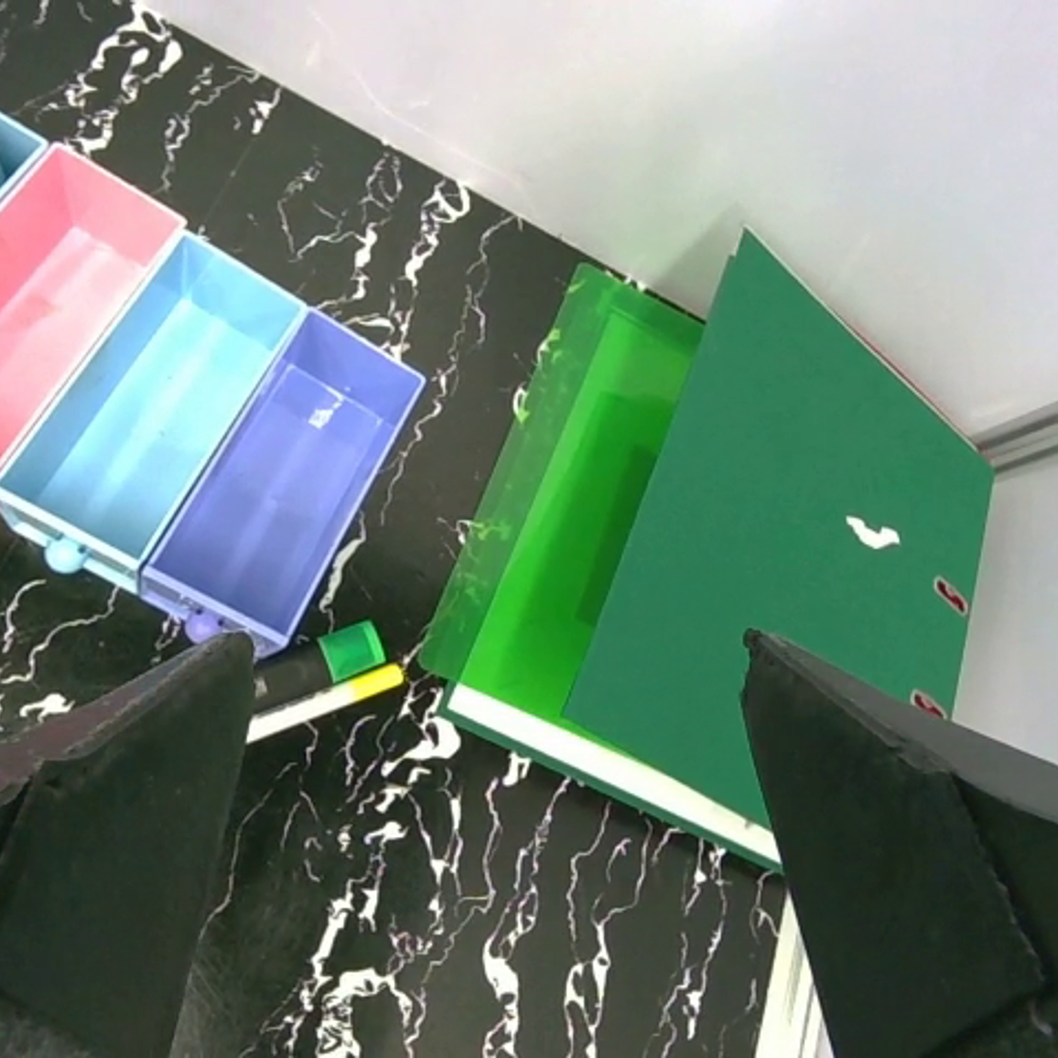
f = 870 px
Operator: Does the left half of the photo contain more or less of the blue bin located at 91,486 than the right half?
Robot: more
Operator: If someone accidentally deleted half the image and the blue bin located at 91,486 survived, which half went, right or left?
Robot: right
